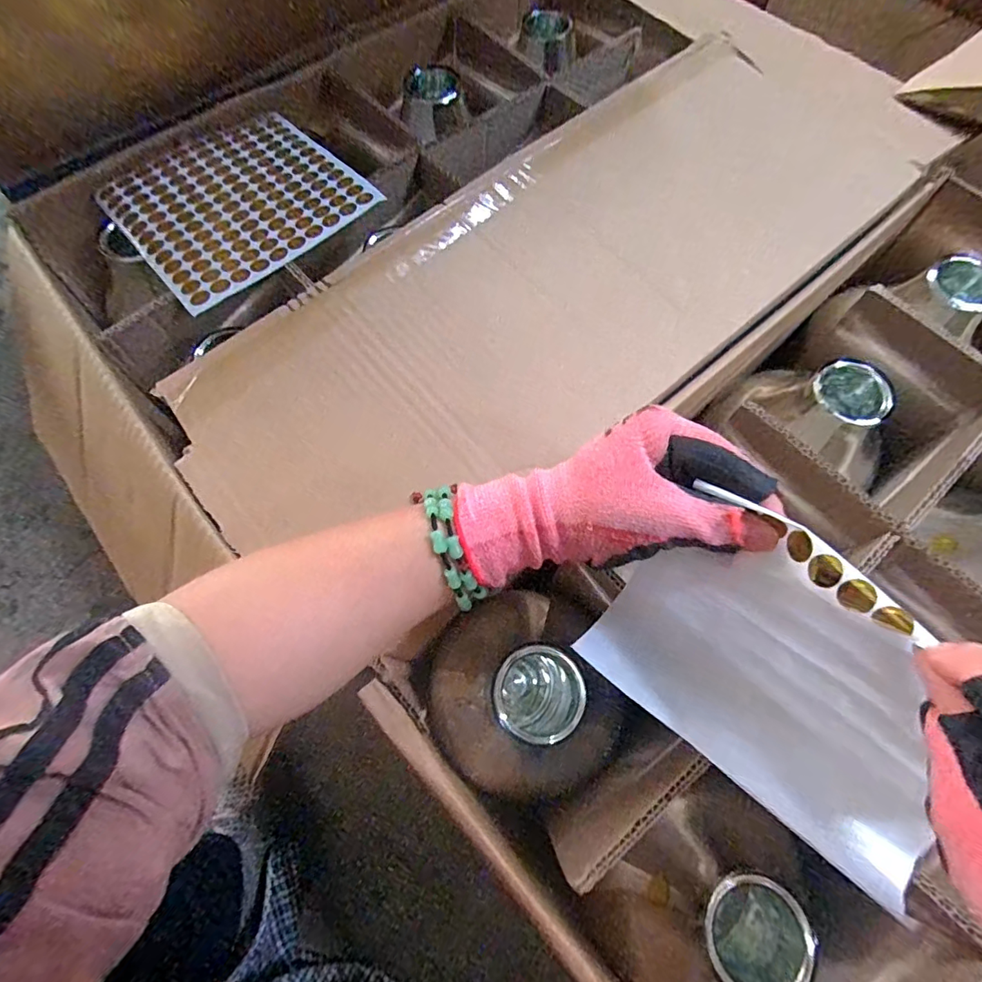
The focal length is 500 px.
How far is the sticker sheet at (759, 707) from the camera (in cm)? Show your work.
Edge pixels: (623, 585), (933, 842)
True span ~ 17.0 cm
Apparent span = sqrt((933 - 623)**2 + (842 - 585)**2) = 403 px
Distance from the camera = focal length * true span / apparent span = 500 * 17.0 / 403 = 21.1 cm
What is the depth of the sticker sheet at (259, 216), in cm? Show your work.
Edge pixels: (141, 260), (327, 149)
True span ~ 16.9 cm
Apparent span = sqrt((327 - 141)**2 + (260 - 149)**2) = 217 px
Distance from the camera = focal length * true span / apparent span = 500 * 16.9 / 217 = 38.9 cm
